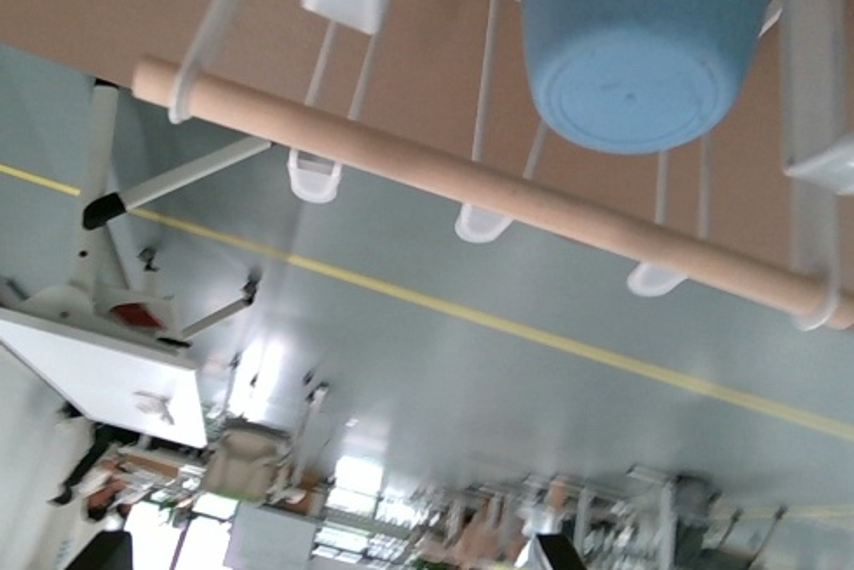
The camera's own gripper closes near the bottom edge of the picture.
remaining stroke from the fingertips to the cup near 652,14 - 1.7 cm
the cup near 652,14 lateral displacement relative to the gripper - 7.9 cm right
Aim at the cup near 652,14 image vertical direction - Up
